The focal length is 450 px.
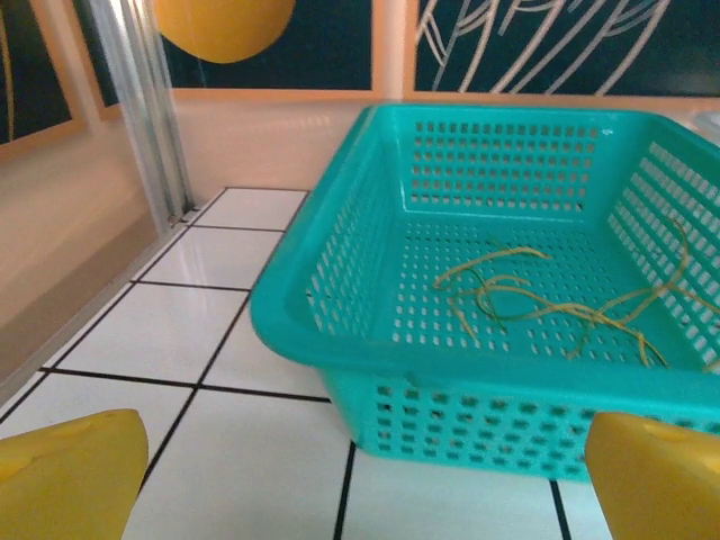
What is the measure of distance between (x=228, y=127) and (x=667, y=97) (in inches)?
17.33

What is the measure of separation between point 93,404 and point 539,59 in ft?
1.484

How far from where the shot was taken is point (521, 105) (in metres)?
0.435

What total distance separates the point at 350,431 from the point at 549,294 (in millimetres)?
198

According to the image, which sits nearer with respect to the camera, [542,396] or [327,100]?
[542,396]

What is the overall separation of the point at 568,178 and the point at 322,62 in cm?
26.4

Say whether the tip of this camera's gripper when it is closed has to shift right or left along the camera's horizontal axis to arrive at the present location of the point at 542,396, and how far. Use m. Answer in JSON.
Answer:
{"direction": "right", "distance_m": 0.053}

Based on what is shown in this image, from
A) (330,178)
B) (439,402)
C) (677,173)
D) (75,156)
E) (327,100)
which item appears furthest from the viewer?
(327,100)

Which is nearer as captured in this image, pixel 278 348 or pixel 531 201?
pixel 278 348

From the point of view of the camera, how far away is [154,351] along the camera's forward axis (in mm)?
294

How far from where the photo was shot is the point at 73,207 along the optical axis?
39.6 cm

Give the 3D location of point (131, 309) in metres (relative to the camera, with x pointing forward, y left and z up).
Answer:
(0.333, 0.171, -0.028)

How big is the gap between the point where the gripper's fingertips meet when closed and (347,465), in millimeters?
143

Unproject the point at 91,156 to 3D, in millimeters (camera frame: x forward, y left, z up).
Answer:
(415, 250, 109)

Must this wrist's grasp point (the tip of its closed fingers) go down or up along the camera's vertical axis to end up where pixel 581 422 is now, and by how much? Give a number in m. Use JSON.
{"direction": "down", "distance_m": 0.021}

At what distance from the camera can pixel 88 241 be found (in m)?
0.413

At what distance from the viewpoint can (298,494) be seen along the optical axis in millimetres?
210

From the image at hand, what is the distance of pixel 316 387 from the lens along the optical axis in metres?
0.265

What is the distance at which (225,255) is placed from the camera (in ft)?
1.298

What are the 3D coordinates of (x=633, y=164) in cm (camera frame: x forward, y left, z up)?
(38.1, -23.8, 9.3)

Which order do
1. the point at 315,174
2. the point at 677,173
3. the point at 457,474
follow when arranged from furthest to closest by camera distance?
the point at 315,174 → the point at 677,173 → the point at 457,474

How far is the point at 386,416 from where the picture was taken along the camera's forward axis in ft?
0.609

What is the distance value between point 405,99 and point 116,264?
0.335 meters

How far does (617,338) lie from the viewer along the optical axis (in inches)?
11.42

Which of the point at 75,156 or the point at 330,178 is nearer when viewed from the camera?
the point at 330,178

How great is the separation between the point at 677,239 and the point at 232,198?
1.368 feet

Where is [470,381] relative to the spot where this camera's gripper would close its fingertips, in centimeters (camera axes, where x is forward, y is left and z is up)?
(3.8, -3.2, 0.2)
